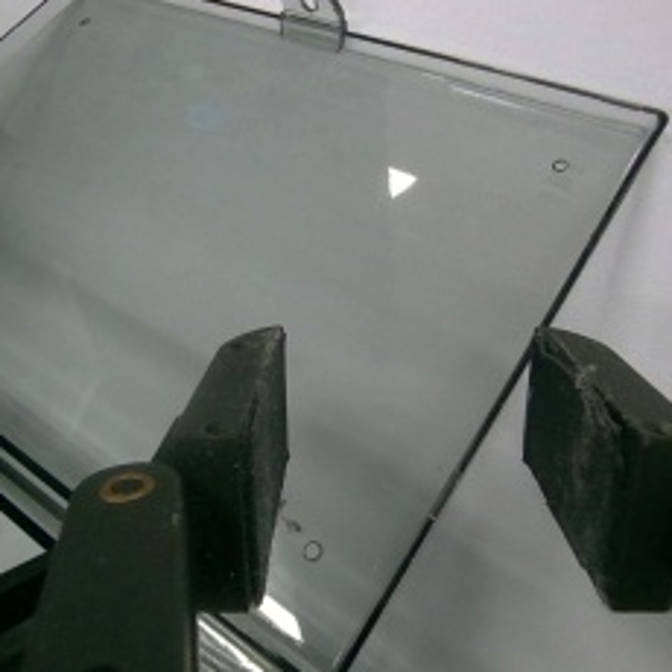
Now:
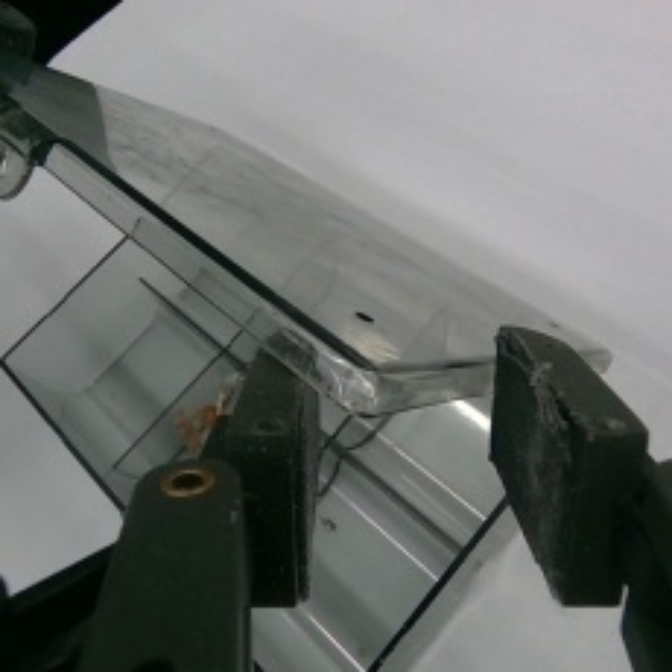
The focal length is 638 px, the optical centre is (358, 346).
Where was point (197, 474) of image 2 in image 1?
on the gripper
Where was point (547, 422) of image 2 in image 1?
on the gripper
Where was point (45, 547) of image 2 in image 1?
out of view
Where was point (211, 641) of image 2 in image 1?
on the gripper
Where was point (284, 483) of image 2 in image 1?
on the gripper
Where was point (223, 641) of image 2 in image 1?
on the gripper
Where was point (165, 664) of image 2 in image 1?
on the gripper
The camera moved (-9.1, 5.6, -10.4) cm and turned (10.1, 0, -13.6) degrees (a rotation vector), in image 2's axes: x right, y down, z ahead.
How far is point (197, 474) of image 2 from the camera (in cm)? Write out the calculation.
Same point in image 1: it moves with the camera, so can't triangulate
Depth by eye ≈ 7.1 cm
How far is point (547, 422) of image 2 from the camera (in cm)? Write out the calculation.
Same point in image 1: it moves with the camera, so can't triangulate
Depth by eye ≈ 8.3 cm
